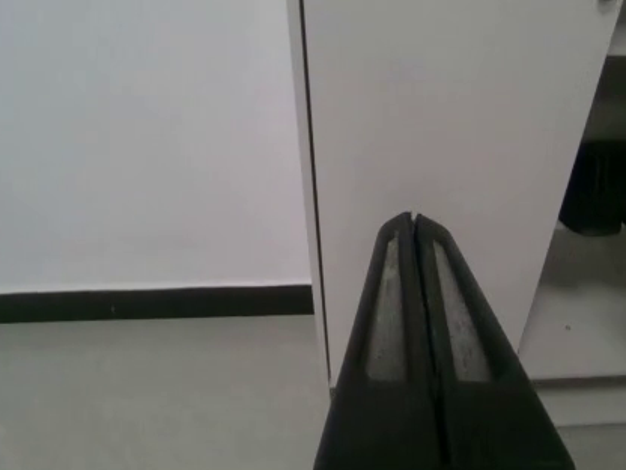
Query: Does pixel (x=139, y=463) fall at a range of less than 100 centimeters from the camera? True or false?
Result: true
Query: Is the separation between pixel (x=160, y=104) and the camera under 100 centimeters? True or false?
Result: true
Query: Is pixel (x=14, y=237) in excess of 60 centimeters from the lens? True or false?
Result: true
